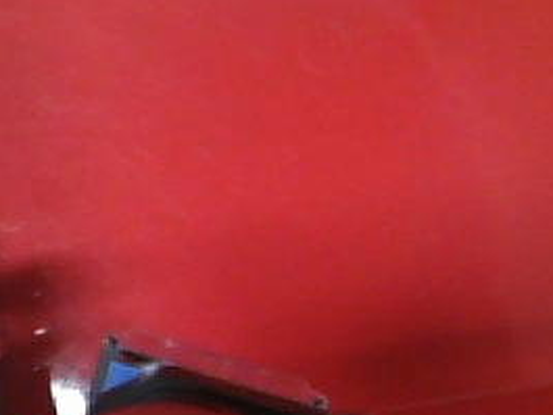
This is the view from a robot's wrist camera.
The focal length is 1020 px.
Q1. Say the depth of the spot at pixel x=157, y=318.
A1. 29.2cm

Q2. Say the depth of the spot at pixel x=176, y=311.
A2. 29.3cm

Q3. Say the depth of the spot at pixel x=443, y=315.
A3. 30.2cm

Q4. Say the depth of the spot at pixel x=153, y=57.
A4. 30.6cm

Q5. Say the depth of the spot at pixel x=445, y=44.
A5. 31.8cm

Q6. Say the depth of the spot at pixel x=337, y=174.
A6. 30.7cm

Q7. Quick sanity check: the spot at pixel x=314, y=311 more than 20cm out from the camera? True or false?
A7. True

